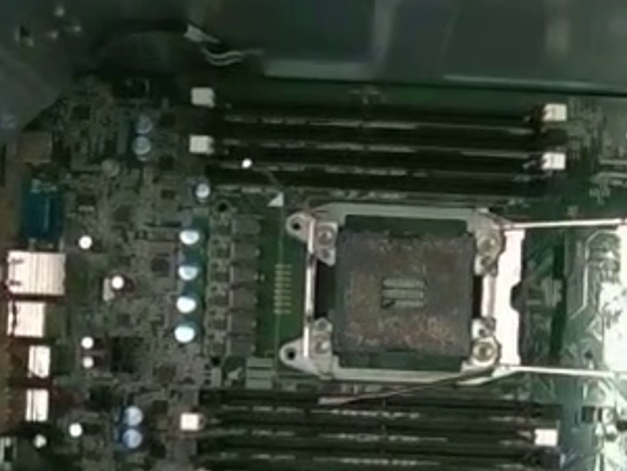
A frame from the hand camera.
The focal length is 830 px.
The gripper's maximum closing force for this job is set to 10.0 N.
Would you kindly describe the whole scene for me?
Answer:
A green circuit board fills most of the view, with a square socket area in a silvery metal frame right of the center. Long dark slots with some pale end clips run above and below it, and small round components and metal connectors sit toward the left. A dark, slightly reflective surface runs along the top.
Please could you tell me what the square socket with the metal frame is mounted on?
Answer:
The green circuit board
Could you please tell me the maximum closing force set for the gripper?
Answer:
10.0 N
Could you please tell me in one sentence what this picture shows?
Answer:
It shows a close view of a computer's green circuit board, with a processor socket in a metal frame and rows of dark memory slots.
Let me know the depth of the spot at column 257, row 355.
Answer:
354 millimetres
If I'm looking through this camera, how far away is the motherboard near column 130, row 319?
Answer:
357 millimetres
